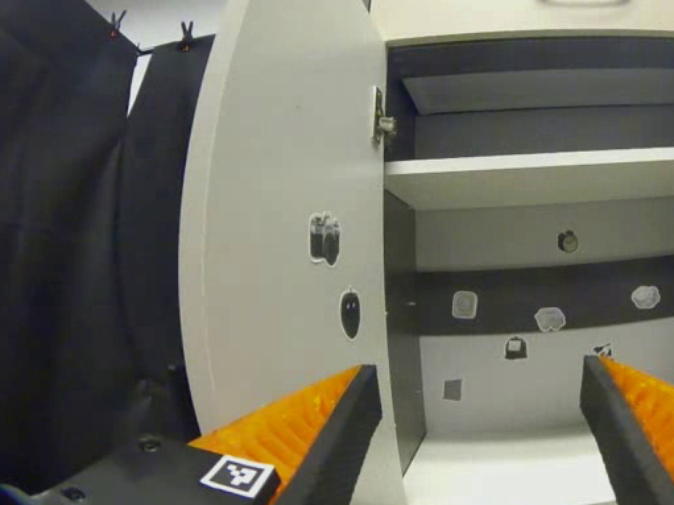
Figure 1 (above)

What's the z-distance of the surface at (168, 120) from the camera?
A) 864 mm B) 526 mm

A

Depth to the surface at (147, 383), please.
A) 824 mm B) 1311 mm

A

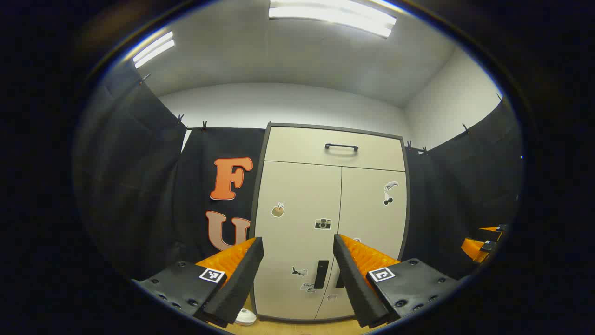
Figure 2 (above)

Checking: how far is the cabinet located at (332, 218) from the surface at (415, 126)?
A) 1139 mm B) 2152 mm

B

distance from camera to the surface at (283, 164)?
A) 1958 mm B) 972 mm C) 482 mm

C

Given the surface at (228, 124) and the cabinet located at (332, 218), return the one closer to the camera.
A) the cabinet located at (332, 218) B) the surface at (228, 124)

A

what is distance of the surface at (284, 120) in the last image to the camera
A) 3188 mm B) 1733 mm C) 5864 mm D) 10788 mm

B

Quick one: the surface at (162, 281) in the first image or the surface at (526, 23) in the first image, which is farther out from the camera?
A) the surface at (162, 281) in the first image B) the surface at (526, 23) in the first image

A

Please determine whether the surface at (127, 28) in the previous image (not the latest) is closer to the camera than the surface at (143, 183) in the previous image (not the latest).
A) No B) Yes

A

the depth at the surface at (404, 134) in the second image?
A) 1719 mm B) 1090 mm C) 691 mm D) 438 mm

A

